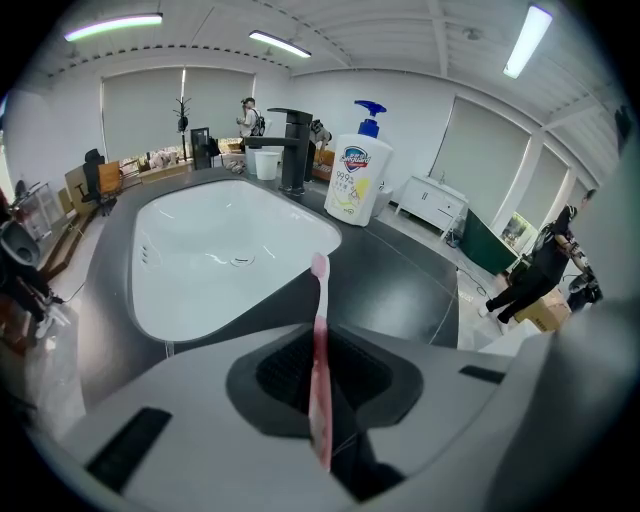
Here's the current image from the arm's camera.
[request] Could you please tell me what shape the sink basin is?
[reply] The basin looks like a rectangle with rounded corners, distorted by the wide lens.
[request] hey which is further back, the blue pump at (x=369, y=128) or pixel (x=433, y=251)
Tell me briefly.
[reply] Pixel (x=433, y=251).
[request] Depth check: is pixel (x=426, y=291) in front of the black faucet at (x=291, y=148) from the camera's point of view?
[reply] Yes
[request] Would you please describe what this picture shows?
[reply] A fisheye view from a gripper shows a pink toothbrush in front of a white sink set in a dark countertop, with a black faucet and a pump bottle beside it, and people in the room behind.
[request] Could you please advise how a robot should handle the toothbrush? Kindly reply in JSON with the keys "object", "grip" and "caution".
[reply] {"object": "toothbrush", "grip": "hold it gently by the handle", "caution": "avoid touching or pressing on the bristles"}
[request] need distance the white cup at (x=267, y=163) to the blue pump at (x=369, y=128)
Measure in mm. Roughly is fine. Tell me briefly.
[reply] Somewhere around 310 mm.
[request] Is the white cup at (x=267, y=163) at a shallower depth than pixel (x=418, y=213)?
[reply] Yes
